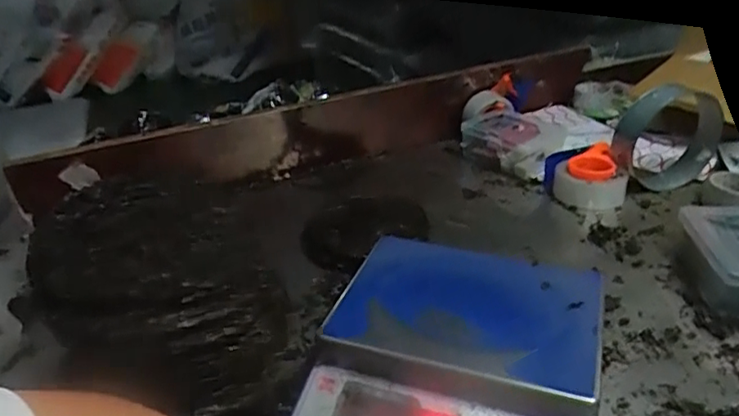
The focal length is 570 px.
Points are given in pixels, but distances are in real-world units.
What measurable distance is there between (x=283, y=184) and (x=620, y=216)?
61.4 cm

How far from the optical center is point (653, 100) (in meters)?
0.96

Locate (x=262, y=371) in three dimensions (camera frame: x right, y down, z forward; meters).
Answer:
(-0.099, 0.151, 0.529)

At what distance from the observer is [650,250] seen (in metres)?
0.88

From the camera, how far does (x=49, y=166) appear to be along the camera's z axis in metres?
0.97

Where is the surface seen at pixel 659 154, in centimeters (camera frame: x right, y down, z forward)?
(57.6, -10.7, 113.8)

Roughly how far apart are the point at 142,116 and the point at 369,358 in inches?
72.40

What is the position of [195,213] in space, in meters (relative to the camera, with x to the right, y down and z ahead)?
(-0.179, 0.006, 0.591)

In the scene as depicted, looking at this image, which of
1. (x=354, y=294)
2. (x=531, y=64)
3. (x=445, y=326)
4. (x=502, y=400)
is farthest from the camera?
(x=531, y=64)

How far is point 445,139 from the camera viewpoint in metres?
1.24

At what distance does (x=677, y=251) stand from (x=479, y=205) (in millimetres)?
325

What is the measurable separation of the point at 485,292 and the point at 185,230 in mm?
327

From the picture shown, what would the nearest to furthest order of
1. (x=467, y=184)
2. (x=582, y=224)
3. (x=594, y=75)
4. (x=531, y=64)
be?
(x=582, y=224), (x=467, y=184), (x=531, y=64), (x=594, y=75)

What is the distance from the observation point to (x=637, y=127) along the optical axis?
0.98m

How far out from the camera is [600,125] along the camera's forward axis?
1.27 meters

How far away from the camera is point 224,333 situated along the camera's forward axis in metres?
0.49

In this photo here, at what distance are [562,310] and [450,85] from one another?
0.70m

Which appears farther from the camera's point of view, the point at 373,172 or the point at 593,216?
the point at 373,172

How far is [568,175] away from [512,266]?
39.0 centimetres

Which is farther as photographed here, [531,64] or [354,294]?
[531,64]

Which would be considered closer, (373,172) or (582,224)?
(582,224)

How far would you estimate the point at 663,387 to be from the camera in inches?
25.62

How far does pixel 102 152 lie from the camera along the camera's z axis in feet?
3.17
